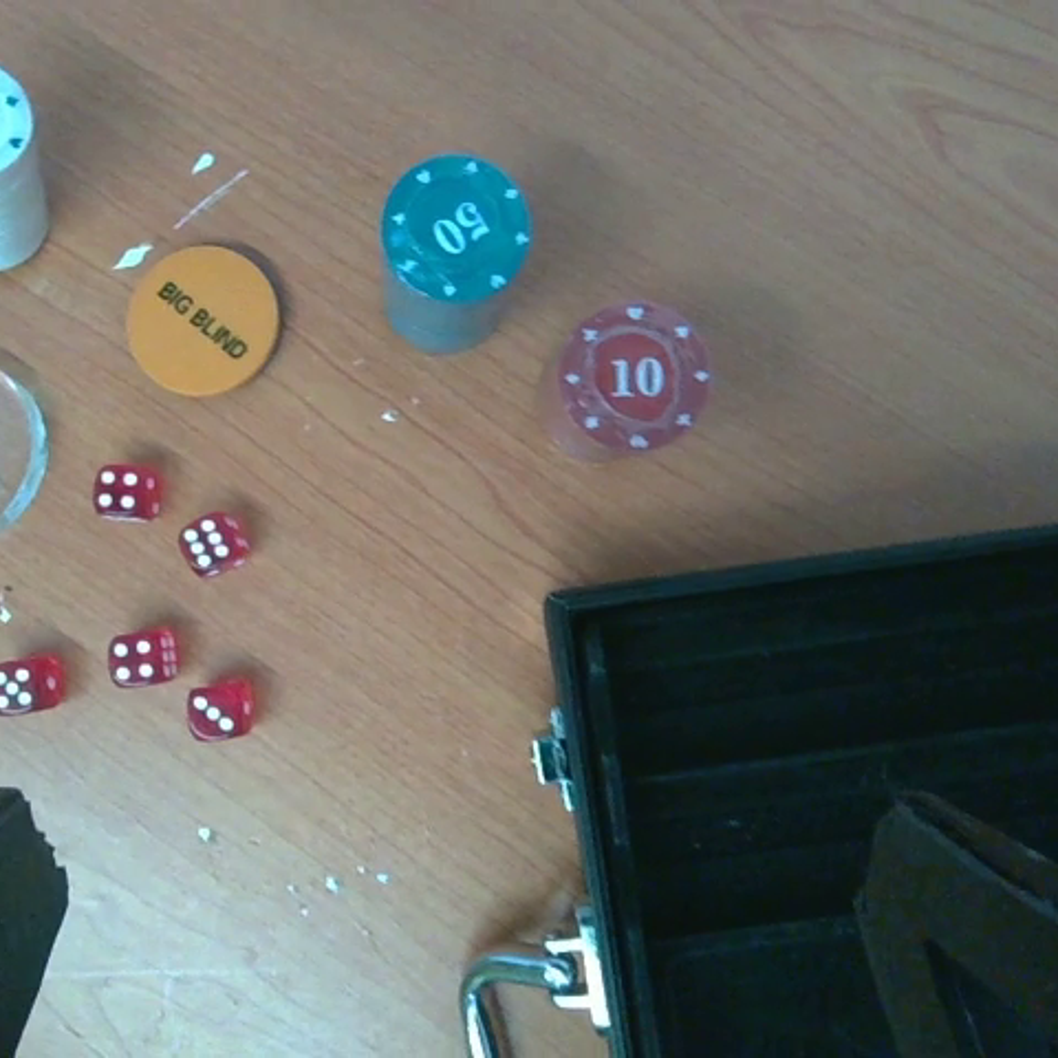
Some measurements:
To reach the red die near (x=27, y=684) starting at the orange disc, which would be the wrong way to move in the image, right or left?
right
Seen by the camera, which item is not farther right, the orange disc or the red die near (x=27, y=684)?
the red die
